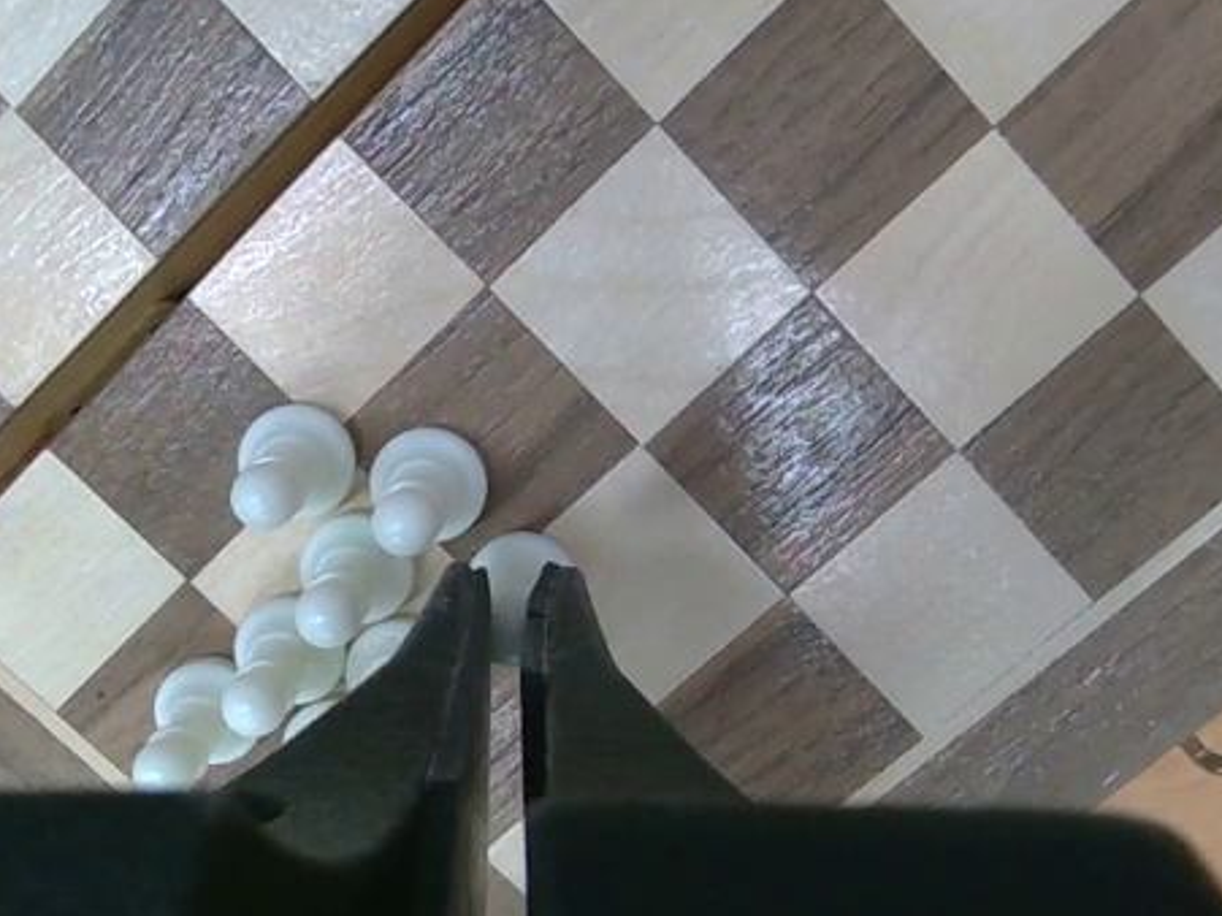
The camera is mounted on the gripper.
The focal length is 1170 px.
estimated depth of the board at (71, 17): 15 cm
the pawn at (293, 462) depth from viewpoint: 15 cm
